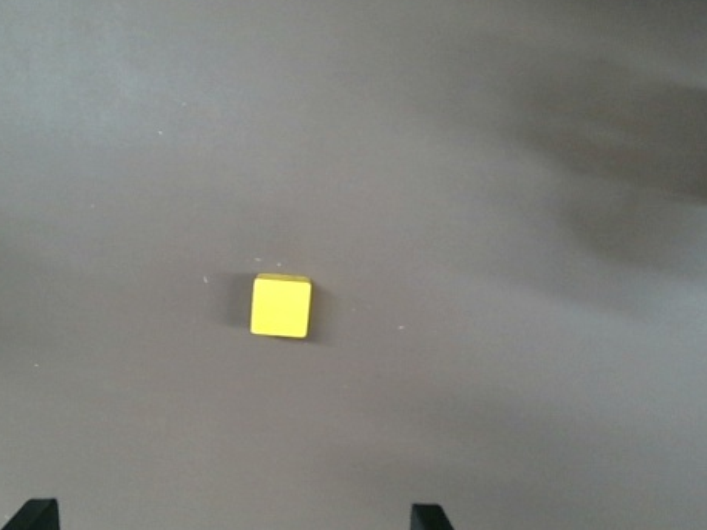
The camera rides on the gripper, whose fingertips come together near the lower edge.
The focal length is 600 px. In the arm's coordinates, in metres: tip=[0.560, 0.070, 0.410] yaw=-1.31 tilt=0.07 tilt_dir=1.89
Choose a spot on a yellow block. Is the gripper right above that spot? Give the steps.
Yellow block: at (281, 297)
Going straight down, the gripper lands at: (291, 317)
Offset right in the image ≈ -0.009 m
Offset up in the image ≈ 0.018 m
Image right, in the arm's axes = (cos(yaw), sin(yaw)) = (cos(-1.31), sin(-1.31)) = (0.258, -0.966)
Image up, in the arm's axes = (-sin(yaw), cos(yaw)) = (0.966, 0.258)
Move = offset right × image right + offset up × image up = -0.009 × (0.258, -0.966) + 0.018 × (0.966, 0.258) = (0.015, 0.013) m
Goal = tip + move = (0.560, 0.070) + (0.015, 0.013) = (0.575, 0.083) m
Distance to move = √(0.015² + 0.013²) = 0.01985 m
Lined up (within 0.02 m)? 0.01985 < 0.02, so yes
